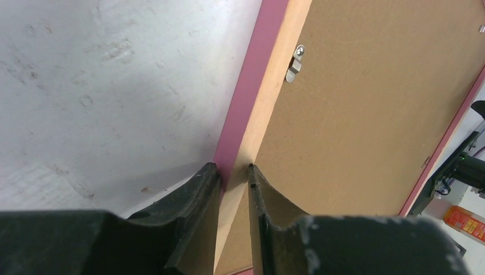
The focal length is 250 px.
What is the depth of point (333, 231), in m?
0.032
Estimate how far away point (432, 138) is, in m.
0.398
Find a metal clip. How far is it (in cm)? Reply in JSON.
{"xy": [295, 64], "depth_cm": 14.8}
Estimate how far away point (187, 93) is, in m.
0.126
